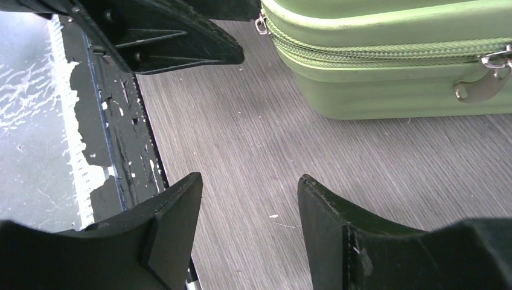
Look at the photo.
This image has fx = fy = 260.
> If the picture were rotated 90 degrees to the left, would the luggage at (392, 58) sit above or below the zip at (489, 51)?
below
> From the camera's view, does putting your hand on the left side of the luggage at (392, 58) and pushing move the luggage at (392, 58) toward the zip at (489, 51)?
yes
